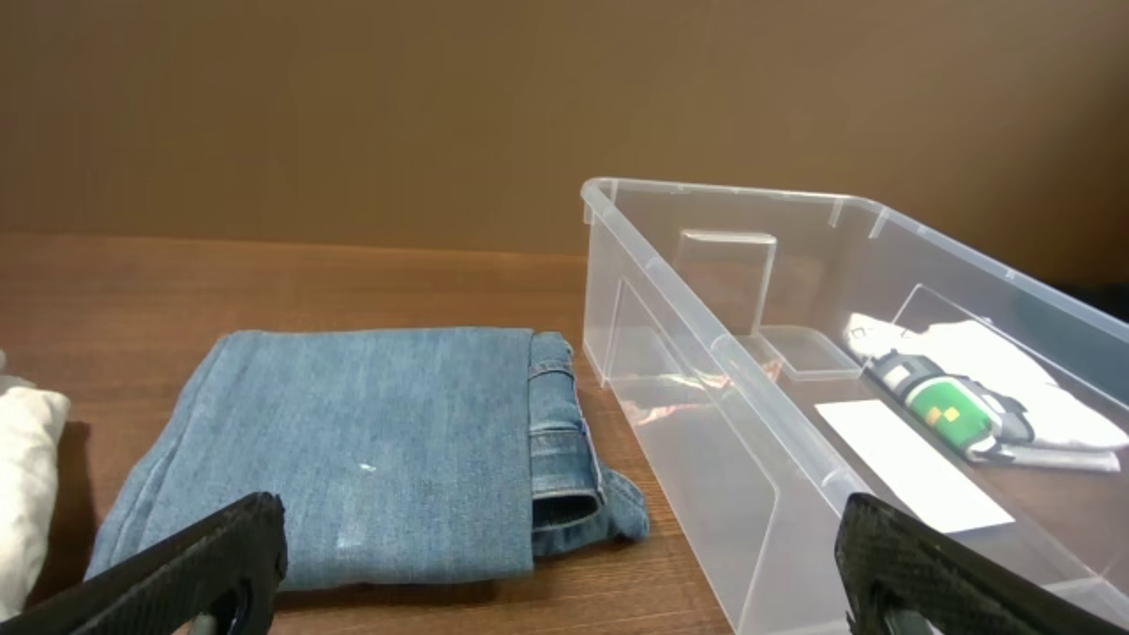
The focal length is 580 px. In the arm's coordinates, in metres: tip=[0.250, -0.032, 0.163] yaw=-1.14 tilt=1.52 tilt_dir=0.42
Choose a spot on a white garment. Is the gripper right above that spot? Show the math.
White garment: at (32, 408)
Going straight down, the gripper lands: below the image
Gap right in the image ~ -0.262 m
Gap up in the image ~ 0.170 m
Image right, in the arm's axes = (cos(yaw), sin(yaw)) = (cos(-1.14), sin(-1.14)) = (0.418, -0.909)
Image up, in the arm's axes = (-sin(yaw), cos(yaw)) = (0.909, 0.418)
Move = gap right * image right + gap up * image up = -0.262 * (0.418, -0.909) + 0.170 * (0.909, 0.418) = (0.045, 0.309) m
Goal = tip + move = (0.250, -0.032) + (0.045, 0.309) = (0.295, 0.277) m
Distance to move = sqrt(0.045**2 + 0.309**2) = 0.312 m
Lined up (within 0.02 m)? 0.312 >= 0.02, so no
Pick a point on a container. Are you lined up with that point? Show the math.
Container: at (734, 270)
Going straight down, the gripper lands: below the image
Gap right in the image ~ 0.160 m
Gap up in the image ~ 0.384 m
Image right, in the arm's axes = (cos(yaw), sin(yaw)) = (cos(-1.14), sin(-1.14)) = (0.418, -0.909)
Image up, in the arm's axes = (-sin(yaw), cos(yaw)) = (0.909, 0.418)
Move = gap right * image right + gap up * image up = 0.160 * (0.418, -0.909) + 0.384 * (0.909, 0.418) = (0.416, 0.015) m
Goal = tip + move = (0.250, -0.032) + (0.416, 0.015) = (0.666, -0.017) m
Distance to move = sqrt(0.416**2 + 0.015**2) = 0.416 m
Lined up (within 0.02 m)? 0.416 >= 0.02, so no
